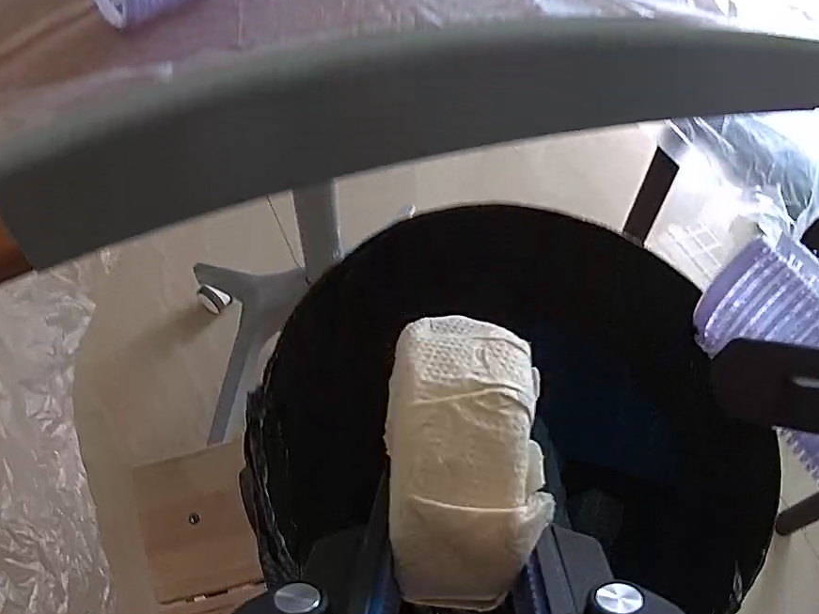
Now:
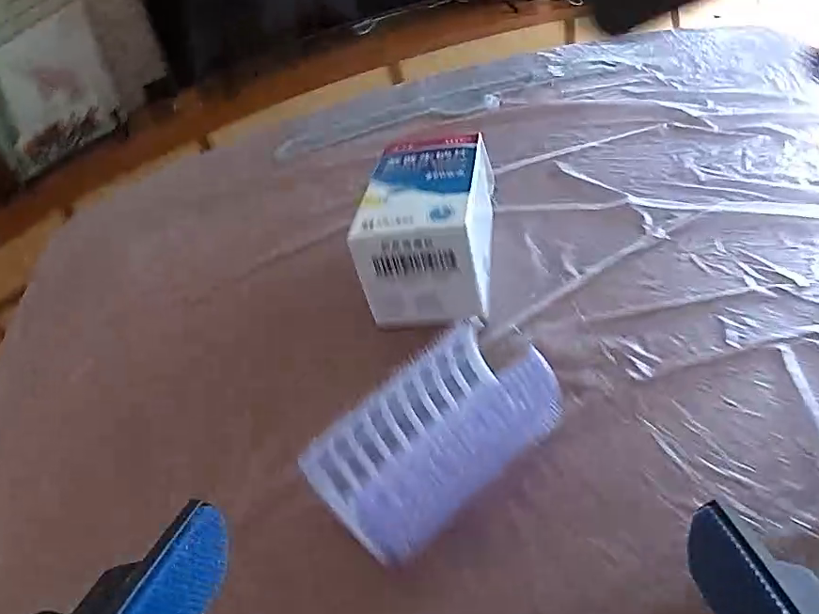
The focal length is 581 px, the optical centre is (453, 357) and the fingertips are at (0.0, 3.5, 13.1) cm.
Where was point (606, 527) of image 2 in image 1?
[310, 8]
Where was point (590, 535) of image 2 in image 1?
[295, 10]
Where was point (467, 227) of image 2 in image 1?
out of view
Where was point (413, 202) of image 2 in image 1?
out of view
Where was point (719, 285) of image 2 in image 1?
out of view
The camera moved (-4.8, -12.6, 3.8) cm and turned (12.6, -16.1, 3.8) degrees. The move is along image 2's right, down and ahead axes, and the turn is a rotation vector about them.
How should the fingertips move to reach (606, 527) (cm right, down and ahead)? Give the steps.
In image 1: (310, 8)
Lens distortion: too large to triangulate
Depth by eye ≈ 15.7 cm
Right of the camera ≈ 4.4 cm
Down from the camera ≈ 4.9 cm
Offset = (right, down, depth) - fingertips = (4.4, 4.9, 15.7) - (0.0, 3.5, 13.1) = (4.4, 1.4, 2.6) cm
Between the fingers? no
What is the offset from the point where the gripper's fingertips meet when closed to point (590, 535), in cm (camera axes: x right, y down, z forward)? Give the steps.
In image 1: (295, 10)
Lens distortion: too large to triangulate
Depth by eye ≈ 15.6 cm
Right of the camera ≈ 3.9 cm
Down from the camera ≈ 5.0 cm
Offset = (right, down, depth) - fingertips = (3.9, 5.0, 15.6) - (0.0, 3.5, 13.1) = (3.9, 1.5, 2.5) cm
Between the fingers? no
